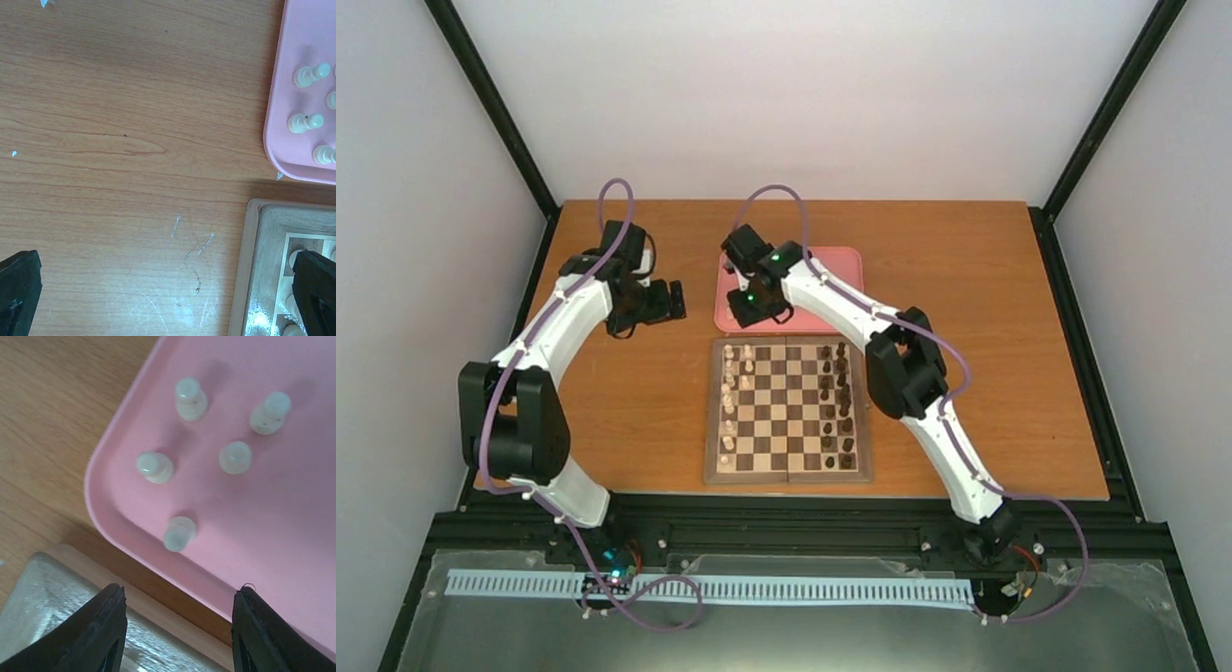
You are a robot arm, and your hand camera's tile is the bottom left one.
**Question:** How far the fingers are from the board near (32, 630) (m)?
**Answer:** The fingertips are 0.091 m from the board near (32, 630).

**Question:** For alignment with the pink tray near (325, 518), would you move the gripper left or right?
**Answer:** Right, I think.

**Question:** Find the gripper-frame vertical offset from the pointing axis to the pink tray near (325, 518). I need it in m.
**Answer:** Move 0.006 m up.

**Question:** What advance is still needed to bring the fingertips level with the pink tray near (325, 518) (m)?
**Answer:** 0.050 m more.

